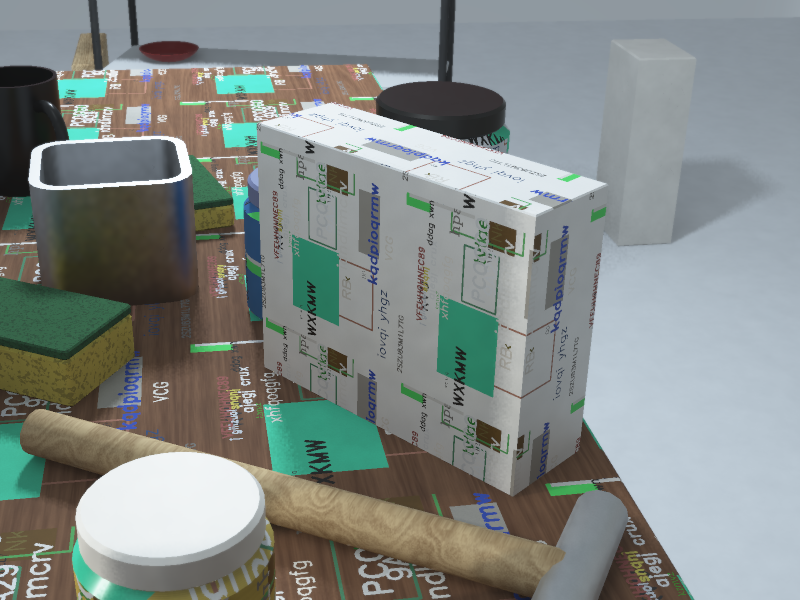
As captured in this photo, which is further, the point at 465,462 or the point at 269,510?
the point at 465,462

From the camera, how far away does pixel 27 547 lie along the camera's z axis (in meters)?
0.550

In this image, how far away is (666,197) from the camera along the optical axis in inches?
115.48

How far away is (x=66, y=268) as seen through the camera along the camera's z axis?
0.762 metres

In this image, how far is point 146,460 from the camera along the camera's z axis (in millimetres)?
442

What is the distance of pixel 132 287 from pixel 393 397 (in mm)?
237

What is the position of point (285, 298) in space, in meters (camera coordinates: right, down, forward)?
(-0.068, -0.001, 0.675)

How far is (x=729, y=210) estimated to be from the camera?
3.225 meters

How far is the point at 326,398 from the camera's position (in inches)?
26.71

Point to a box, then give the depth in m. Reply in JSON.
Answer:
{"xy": [430, 286], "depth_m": 0.588}

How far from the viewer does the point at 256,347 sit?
2.413 feet

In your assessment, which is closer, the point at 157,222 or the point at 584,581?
the point at 584,581

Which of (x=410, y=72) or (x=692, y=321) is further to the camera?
(x=692, y=321)

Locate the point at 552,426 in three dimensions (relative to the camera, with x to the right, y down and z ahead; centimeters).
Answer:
(8.1, 6.7, 60.4)

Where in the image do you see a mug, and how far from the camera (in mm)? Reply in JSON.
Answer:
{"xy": [26, 122], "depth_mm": 936}

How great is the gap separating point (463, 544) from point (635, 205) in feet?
8.188

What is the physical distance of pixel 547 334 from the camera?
0.569m

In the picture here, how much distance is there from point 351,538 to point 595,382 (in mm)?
1845

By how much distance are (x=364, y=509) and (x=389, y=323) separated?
11.6cm
